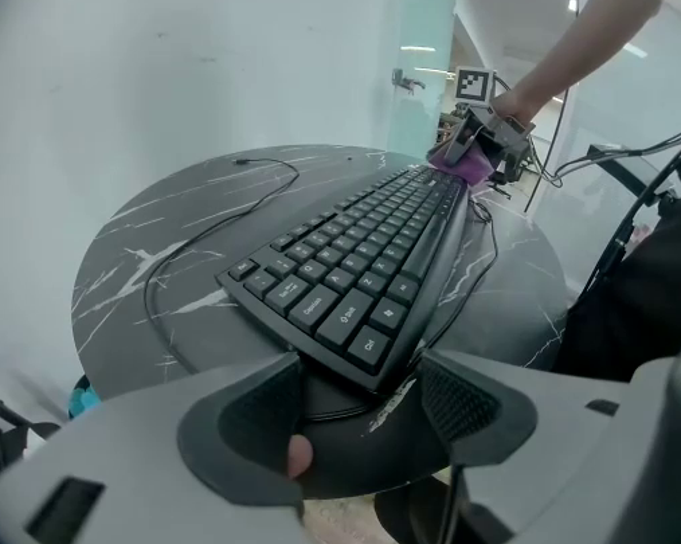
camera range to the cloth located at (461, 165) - 0.326 m
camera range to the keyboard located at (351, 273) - 0.143 m
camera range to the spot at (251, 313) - 0.119 m
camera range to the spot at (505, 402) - 0.041 m
